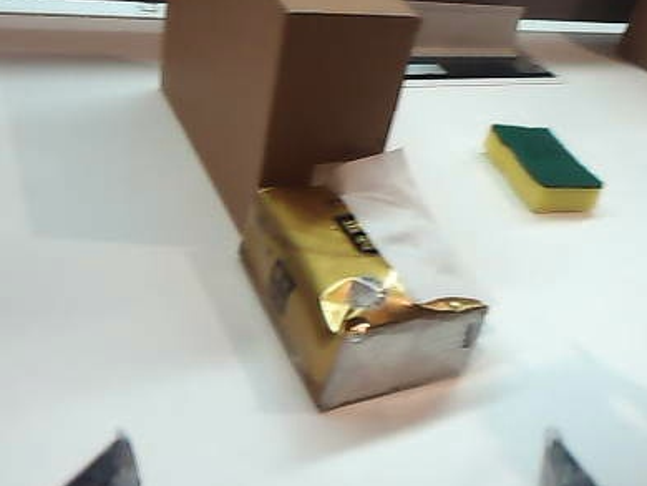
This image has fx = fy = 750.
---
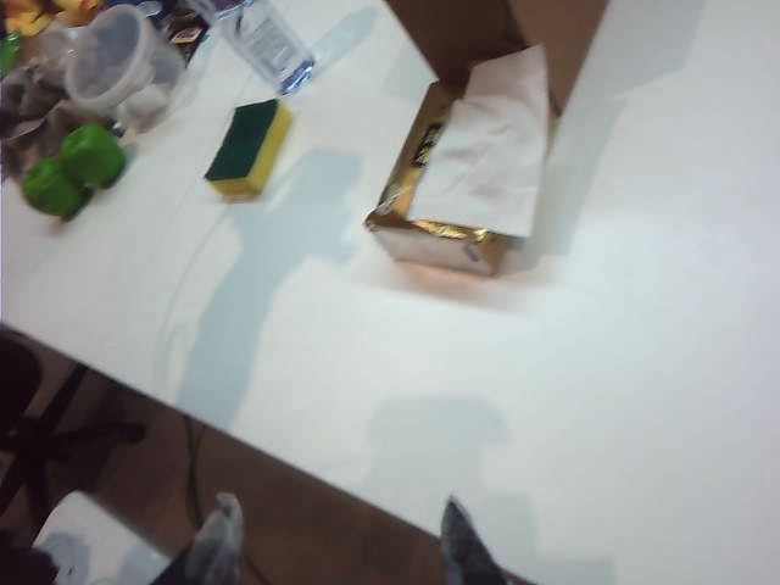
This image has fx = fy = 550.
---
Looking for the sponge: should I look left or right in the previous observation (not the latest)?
right
